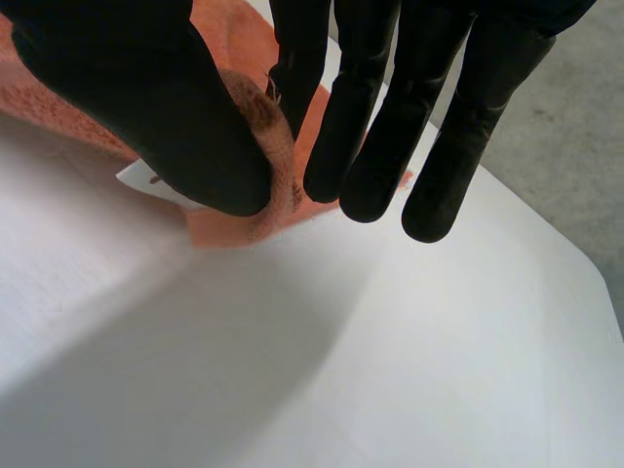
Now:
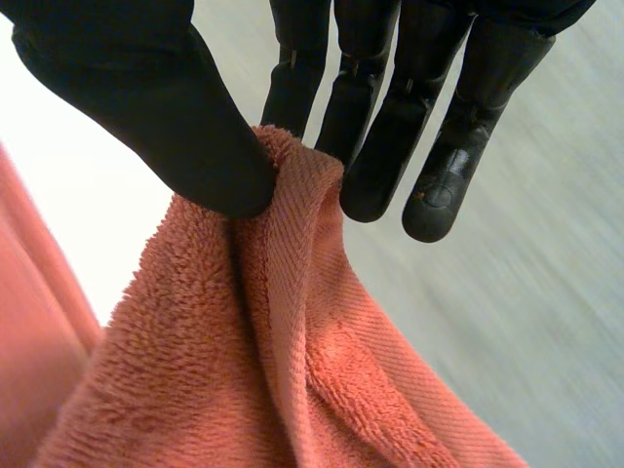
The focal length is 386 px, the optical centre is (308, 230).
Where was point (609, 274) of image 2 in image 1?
out of view
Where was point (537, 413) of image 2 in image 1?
out of view
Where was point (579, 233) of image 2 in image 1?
out of view
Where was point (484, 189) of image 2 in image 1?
out of view
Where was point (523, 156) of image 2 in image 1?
out of view
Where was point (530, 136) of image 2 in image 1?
out of view
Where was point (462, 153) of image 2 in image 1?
moved
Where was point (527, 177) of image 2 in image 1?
out of view
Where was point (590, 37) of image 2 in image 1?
out of view
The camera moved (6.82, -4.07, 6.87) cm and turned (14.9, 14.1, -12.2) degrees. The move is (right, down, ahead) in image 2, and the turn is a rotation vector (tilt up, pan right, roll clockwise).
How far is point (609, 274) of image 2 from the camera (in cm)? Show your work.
Same point in image 1: out of view, so can't triangulate
Depth by eye ≈ 47.8 cm
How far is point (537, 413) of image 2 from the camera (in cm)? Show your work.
Same point in image 1: out of view, so can't triangulate
Depth by eye ≈ 51.6 cm
